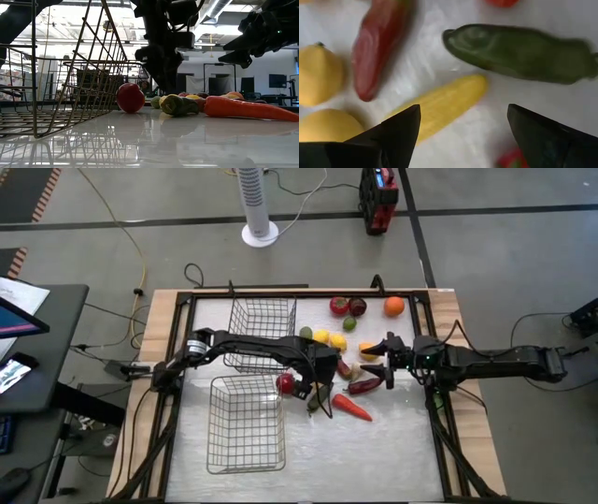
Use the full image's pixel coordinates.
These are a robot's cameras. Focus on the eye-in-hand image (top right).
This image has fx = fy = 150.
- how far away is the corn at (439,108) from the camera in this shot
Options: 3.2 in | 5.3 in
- 5.3 in
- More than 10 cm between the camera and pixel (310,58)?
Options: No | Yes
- Yes
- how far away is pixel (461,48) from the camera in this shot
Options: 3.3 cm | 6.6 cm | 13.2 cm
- 13.2 cm
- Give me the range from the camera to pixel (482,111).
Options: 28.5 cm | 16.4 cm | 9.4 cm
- 16.4 cm
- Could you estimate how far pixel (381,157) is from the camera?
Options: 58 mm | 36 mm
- 58 mm
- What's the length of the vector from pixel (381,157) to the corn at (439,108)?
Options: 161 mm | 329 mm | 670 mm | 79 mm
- 79 mm
